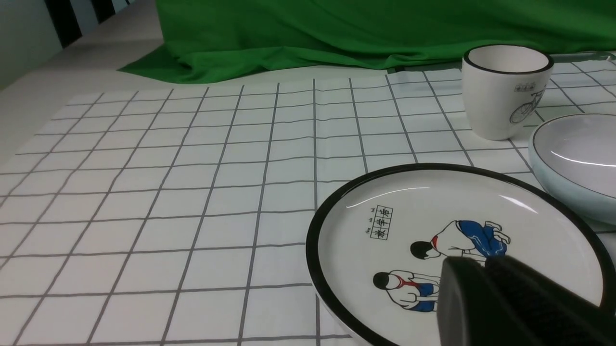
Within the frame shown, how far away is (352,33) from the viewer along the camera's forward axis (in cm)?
60.2

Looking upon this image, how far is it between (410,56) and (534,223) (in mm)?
348

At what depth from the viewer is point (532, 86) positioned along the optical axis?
0.379m

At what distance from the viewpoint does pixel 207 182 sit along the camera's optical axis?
41.2 cm

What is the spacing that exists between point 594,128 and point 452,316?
0.379m

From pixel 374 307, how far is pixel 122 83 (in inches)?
20.98

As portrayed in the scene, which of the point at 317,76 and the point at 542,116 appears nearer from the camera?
the point at 542,116

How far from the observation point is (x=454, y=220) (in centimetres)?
33.0

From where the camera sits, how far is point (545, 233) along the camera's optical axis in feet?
0.995

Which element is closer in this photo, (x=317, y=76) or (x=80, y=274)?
(x=80, y=274)

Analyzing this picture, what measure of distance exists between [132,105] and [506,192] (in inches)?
18.27

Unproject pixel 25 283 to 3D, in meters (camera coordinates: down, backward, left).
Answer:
(0.077, -0.320, 0.209)

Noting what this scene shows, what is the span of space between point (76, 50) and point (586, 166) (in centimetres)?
82.0

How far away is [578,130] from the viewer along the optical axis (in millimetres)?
403

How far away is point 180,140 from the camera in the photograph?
1.593ft

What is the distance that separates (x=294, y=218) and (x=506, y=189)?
16.7 cm

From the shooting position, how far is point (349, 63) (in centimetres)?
61.4

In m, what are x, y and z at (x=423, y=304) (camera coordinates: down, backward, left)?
(0.080, -0.275, -0.072)

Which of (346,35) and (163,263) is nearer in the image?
(163,263)

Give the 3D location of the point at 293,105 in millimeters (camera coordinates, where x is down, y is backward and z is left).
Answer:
(-89, -531, 19)

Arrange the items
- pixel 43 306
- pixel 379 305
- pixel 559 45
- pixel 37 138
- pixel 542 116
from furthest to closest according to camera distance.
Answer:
pixel 559 45
pixel 37 138
pixel 542 116
pixel 43 306
pixel 379 305

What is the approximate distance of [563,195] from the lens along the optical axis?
324 millimetres

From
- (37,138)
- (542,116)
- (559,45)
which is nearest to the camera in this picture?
(542,116)
